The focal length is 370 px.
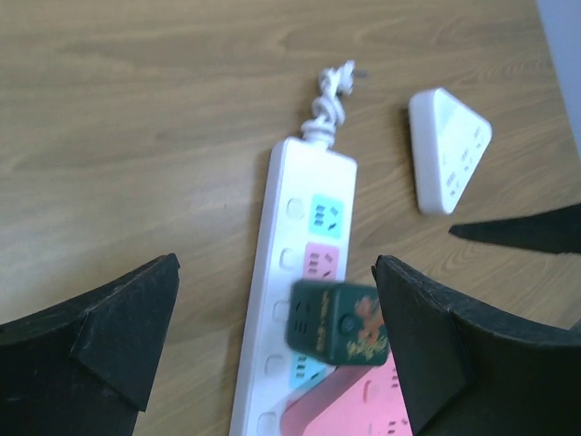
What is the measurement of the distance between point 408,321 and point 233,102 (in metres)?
0.262

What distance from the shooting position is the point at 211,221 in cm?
29.8

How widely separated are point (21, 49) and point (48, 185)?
0.309 ft

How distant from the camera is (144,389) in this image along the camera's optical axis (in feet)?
0.383

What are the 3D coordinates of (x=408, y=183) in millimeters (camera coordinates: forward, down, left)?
(416, -39, -135)

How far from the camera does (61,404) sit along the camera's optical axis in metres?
0.075

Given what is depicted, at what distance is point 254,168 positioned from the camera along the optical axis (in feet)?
1.059

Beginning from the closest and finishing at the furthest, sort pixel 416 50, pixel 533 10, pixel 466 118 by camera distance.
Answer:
pixel 466 118
pixel 416 50
pixel 533 10

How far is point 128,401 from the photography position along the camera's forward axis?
0.104 metres

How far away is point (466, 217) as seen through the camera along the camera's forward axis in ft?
1.508

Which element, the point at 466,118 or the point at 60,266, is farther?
the point at 466,118

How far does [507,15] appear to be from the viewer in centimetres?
57.2

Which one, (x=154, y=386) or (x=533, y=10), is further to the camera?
(x=533, y=10)

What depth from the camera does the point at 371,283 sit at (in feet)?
1.224

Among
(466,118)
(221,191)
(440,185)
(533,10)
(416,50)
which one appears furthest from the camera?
(533,10)

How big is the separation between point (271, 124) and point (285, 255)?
0.125 meters

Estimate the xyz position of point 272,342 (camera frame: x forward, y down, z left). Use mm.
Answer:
(279, 96, 14)

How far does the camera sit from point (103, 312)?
0.092m

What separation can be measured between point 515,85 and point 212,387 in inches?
23.47

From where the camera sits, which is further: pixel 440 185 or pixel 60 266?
pixel 440 185

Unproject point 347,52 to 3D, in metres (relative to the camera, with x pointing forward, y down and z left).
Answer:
(0.394, -0.179, -0.062)

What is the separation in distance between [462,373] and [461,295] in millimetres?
26

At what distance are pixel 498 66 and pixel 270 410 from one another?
1.847 feet
